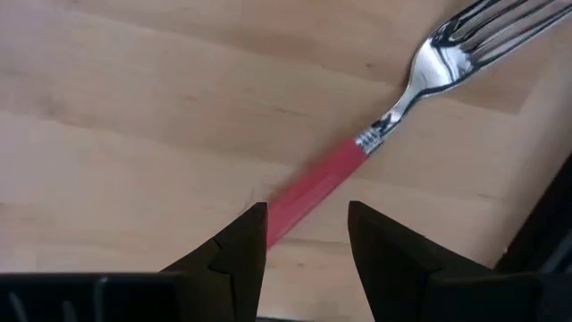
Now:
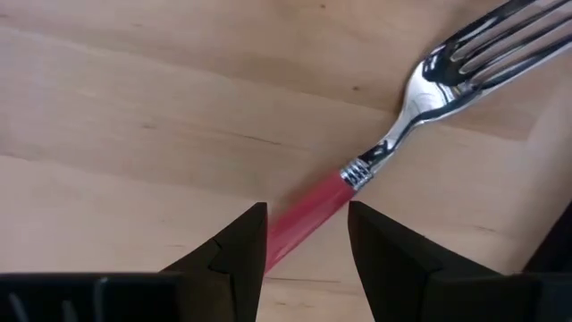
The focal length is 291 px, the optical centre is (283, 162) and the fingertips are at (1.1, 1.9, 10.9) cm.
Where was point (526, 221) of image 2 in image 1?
[520, 188]
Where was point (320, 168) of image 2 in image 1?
[336, 135]
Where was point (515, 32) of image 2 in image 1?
[508, 11]
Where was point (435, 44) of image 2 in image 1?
[440, 23]
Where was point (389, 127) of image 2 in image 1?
[396, 100]
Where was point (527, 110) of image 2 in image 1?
[519, 86]
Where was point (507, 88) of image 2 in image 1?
[499, 64]
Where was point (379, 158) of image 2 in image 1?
[389, 127]
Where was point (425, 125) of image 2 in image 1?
[429, 99]
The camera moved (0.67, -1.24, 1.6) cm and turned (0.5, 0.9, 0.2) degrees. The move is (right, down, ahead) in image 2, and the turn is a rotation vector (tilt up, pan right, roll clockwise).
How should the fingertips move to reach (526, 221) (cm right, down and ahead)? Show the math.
Same point in image 1: (520, 188)
Lens distortion: small
Corrected for the turn = (520, 188) rotated by (-0.5, -0.9, -0.2) degrees = (513, 189)
Shift in y = 189 - 221 = -32 px
Pixels from centre = 189 - 162 = 27 px
Depth = (focal length * move down - pixels from centre * move ahead) / shift = (291 * (-1.24) - 27 * 1.6) / (-32) = (-360.84 - 43.2) / (-32) = -404.04 / (-32) = 12.6 cm
Right of the camera ~ 10.7 cm
Down from the camera ~ 2.6 cm
Offset = (right, down, depth) - fingertips = (10.7, 2.6, 12.6) - (1.1, 1.9, 10.9) = (9.6, 0.7, 1.7) cm
Is that point where the fingertips would close? no
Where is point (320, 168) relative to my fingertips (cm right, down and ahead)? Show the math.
Same point in image 1: (336, 135)
Lens distortion: small
Corrected for the turn = (336, 135) rotated by (-0.5, -0.9, -0.2) degrees = (331, 137)
Shift in y = 137 - 168 = -31 px
Pixels from centre = 137 - 162 = -25 px
Depth = (focal length * move down - pixels from centre * move ahead) / shift = (291 * (-1.24) - (-25) * 1.6) / (-31) = (-360.84 - (-40)) / (-31) = -320.84 / (-31) = 10.3 cm
Right of the camera = (x - centre x) * depth / focal length = (320 - 283) * 10.3 / 291 = 1.3 cm
Down from the camera = (y - centre y) * depth / focal length = (168 - 162) * 10.3 / 291 = 0.2 cm
Offset = (right, down, depth) - fingertips = (1.3, 0.2, 10.3) - (1.1, 1.9, 10.9) = (0.2, -1.7, -0.6) cm
Is that point where the fingertips would close? maybe
